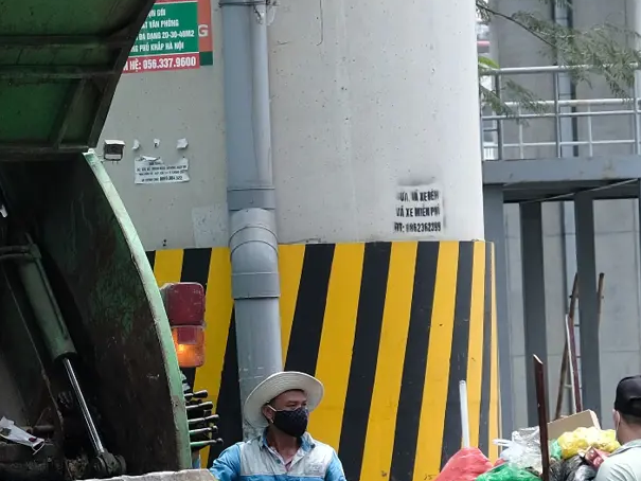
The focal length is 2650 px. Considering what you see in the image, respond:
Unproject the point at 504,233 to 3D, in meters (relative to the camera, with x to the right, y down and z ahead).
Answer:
(1.96, -0.07, 28.70)

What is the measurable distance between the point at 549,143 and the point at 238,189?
40.6ft

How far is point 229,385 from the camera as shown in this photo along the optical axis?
1200 cm

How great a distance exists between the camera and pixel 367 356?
39.9ft

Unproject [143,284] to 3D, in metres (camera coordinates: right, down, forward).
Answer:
(-0.62, 0.15, 9.34)

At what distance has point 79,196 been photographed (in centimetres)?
959

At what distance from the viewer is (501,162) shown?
21950 millimetres

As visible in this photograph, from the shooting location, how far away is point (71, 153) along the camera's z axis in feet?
31.4

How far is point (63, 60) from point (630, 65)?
56.1 feet

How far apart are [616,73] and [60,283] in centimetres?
1680

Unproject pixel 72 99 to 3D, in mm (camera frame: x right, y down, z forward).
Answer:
(-887, -509, 9489)

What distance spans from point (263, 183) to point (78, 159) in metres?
2.05

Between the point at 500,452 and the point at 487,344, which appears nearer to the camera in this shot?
the point at 500,452

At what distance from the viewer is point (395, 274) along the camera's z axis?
12227 millimetres

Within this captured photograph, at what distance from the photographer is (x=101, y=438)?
9448 millimetres

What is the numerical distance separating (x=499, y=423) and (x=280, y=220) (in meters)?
1.63

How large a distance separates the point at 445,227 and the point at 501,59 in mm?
16156

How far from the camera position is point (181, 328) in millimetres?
9783

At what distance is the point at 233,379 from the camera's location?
1200cm
